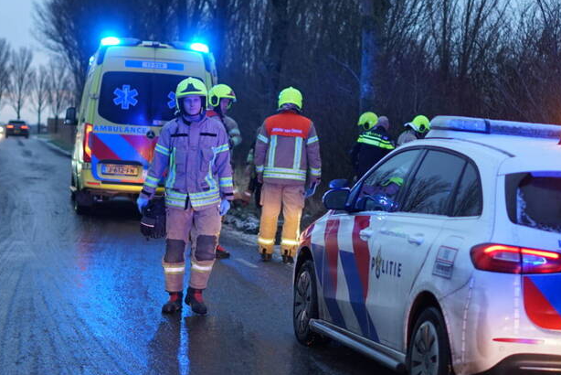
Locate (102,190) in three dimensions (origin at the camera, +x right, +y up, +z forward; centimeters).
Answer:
(-280, -5, 1817)

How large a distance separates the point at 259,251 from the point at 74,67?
5127 cm

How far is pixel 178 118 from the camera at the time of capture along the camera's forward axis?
9531 millimetres

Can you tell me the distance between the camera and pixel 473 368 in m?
5.77

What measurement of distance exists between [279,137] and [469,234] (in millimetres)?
7361

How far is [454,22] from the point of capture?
17787 millimetres

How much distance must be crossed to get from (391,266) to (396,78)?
500 inches

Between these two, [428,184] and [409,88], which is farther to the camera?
[409,88]

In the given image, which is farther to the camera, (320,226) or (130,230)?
(130,230)

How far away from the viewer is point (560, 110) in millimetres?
12089

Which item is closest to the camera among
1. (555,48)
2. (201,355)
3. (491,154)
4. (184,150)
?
(491,154)

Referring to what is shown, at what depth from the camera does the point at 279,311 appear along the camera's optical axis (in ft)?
32.6

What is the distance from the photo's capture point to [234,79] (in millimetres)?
36011

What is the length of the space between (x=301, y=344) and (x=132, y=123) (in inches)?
403

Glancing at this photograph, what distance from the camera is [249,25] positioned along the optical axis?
3762 cm

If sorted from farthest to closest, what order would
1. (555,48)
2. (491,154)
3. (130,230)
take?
(130,230) > (555,48) > (491,154)

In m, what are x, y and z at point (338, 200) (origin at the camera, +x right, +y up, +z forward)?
(0.40, -0.09, 7.87)

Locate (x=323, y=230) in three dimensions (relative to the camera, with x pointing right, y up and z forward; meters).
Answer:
(0.31, -0.31, 8.28)

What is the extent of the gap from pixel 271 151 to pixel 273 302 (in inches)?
125

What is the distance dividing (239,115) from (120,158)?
48.3ft

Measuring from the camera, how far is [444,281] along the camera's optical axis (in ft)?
19.8

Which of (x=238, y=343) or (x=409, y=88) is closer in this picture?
(x=238, y=343)

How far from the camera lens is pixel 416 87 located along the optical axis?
18434 millimetres
